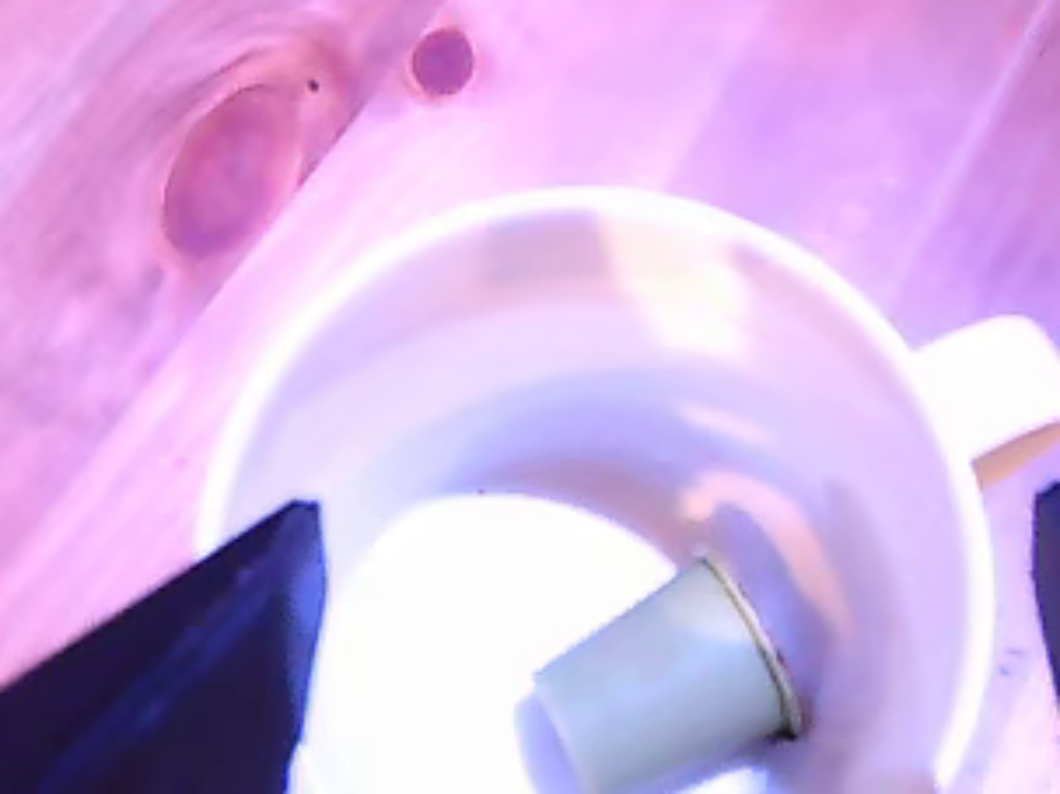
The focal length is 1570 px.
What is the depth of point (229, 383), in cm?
25.1
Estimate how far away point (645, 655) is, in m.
0.21
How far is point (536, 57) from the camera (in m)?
0.28
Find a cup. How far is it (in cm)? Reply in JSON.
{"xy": [554, 397], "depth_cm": 21.7}
